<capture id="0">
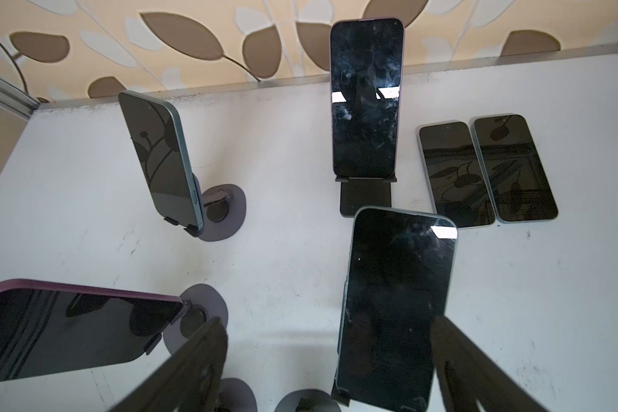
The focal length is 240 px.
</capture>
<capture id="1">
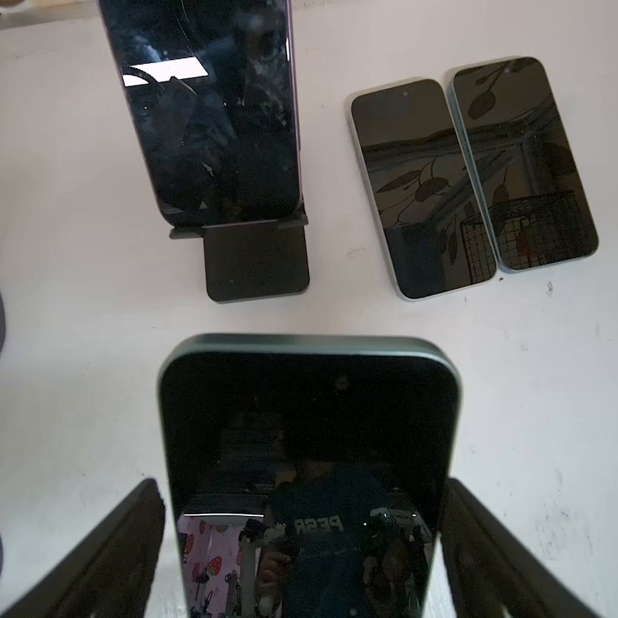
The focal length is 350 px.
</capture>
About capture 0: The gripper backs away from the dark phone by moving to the left.
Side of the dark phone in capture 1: left.
